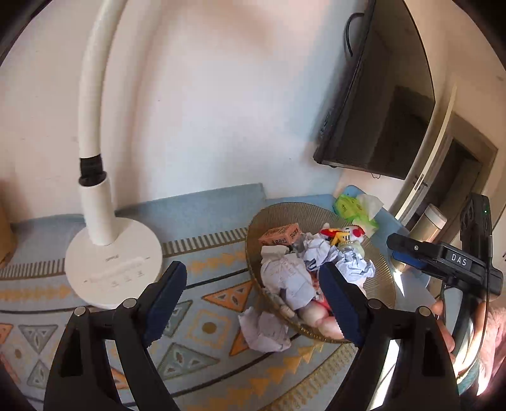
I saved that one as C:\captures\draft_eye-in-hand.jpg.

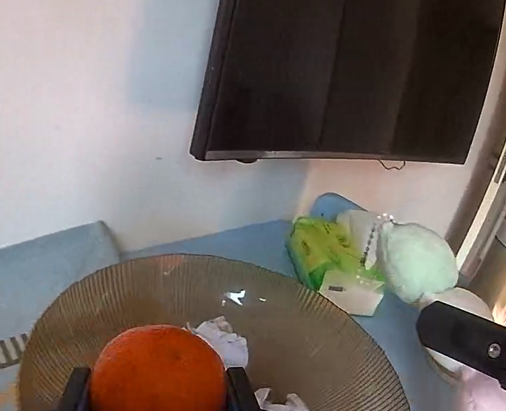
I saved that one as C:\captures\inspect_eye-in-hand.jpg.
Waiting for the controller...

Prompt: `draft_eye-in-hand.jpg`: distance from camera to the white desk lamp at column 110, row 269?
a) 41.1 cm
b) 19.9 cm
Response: b) 19.9 cm

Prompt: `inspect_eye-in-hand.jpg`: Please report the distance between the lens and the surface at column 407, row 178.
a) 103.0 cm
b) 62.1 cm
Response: a) 103.0 cm

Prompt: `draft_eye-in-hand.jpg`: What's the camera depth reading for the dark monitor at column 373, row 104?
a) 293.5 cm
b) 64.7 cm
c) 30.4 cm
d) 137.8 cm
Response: c) 30.4 cm

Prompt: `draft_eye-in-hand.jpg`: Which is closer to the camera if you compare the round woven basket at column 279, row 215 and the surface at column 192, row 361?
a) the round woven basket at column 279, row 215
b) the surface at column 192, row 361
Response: b) the surface at column 192, row 361

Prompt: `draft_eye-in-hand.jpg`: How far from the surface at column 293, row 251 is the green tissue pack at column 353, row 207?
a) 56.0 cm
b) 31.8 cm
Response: b) 31.8 cm

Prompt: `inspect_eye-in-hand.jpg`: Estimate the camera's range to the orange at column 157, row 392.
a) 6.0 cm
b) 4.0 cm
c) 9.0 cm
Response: c) 9.0 cm

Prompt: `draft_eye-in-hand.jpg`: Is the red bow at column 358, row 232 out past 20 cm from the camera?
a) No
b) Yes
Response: b) Yes

